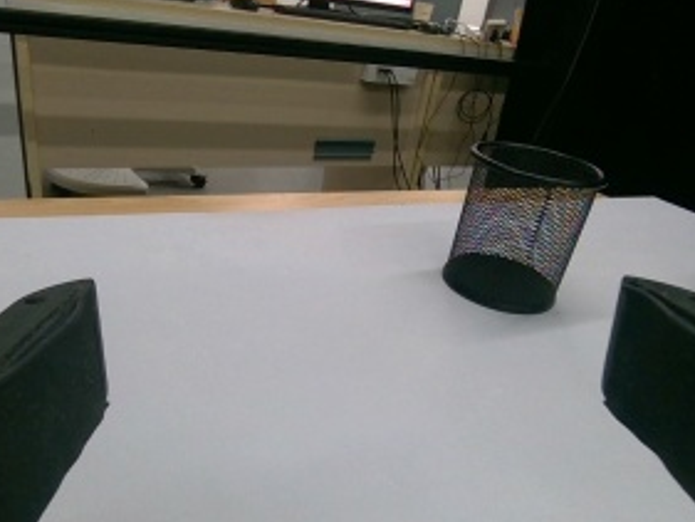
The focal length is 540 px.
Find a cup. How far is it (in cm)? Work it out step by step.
Location: (532, 189)
Opposite edges: (461, 214), (574, 242)
Size in pixels = sqrt((574 - 461)**2 + (242 - 214)**2) = 116 px
Real size ~ 7.5 cm
Distance from the camera = focal length * real size / size in pixels = 540 * 7.5 / 116 = 34.9 cm
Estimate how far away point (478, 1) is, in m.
4.865
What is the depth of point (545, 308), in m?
0.378
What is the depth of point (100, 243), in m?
0.389
